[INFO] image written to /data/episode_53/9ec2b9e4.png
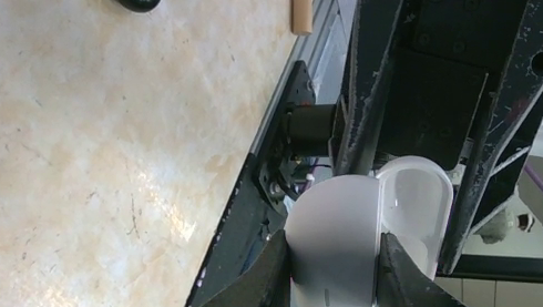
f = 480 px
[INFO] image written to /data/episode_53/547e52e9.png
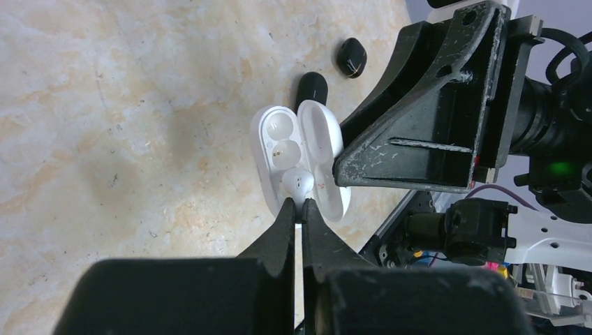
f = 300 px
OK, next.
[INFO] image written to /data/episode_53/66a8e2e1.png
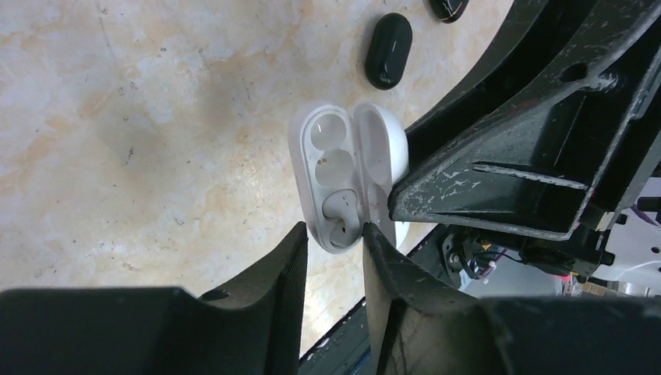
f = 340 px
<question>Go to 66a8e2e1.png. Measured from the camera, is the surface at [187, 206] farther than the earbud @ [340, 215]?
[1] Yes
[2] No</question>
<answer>1</answer>
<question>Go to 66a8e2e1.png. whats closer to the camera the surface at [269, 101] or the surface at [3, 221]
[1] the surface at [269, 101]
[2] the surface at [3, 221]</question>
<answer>2</answer>
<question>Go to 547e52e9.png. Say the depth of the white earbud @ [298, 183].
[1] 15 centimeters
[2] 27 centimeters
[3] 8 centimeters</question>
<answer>1</answer>
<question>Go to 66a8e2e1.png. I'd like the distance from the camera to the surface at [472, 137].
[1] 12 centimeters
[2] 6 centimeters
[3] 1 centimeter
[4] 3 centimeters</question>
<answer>1</answer>
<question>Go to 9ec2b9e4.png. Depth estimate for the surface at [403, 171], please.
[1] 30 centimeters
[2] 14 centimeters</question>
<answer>2</answer>
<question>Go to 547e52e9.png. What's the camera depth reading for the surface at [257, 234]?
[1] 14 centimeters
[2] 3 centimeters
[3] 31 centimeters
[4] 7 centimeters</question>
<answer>3</answer>
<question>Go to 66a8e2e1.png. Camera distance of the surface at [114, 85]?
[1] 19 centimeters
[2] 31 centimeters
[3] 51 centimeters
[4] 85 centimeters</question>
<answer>1</answer>
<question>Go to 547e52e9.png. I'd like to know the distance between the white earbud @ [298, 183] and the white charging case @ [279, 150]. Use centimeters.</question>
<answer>2 centimeters</answer>
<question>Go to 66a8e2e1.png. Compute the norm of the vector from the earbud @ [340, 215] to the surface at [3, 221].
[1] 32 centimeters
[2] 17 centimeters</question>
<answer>2</answer>
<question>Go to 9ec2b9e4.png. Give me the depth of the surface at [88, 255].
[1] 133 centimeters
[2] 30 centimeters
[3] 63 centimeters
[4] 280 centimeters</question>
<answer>2</answer>
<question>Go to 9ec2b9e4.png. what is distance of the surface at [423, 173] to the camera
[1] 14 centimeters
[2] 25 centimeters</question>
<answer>1</answer>
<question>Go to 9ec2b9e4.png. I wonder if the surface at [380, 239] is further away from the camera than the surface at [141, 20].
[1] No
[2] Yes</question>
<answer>1</answer>
